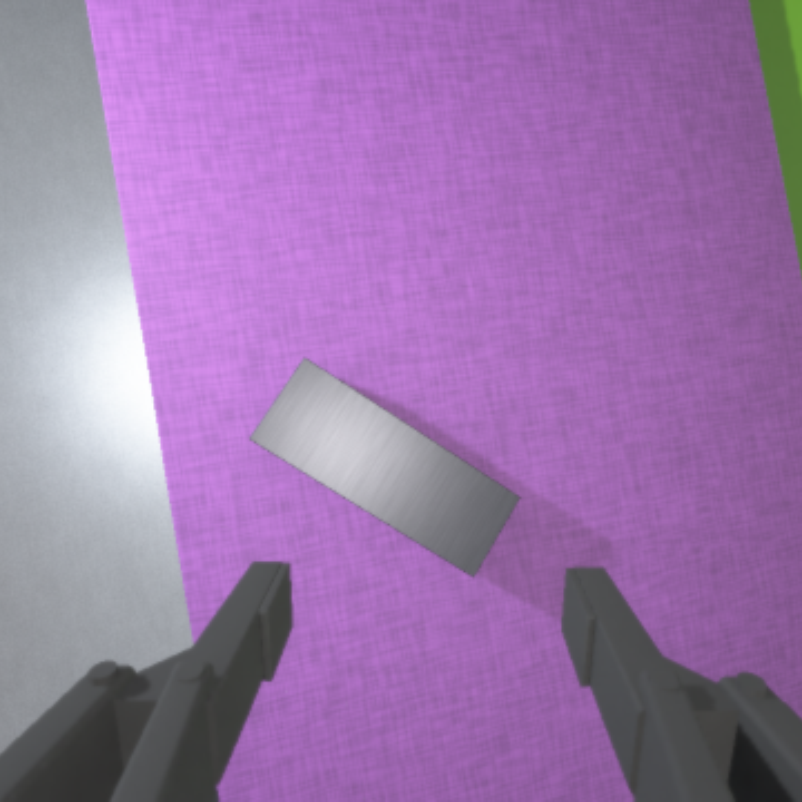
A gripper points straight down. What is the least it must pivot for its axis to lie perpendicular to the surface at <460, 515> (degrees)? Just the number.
0

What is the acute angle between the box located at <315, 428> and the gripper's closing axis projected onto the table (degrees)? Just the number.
32

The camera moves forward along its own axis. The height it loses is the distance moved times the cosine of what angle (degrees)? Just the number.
9

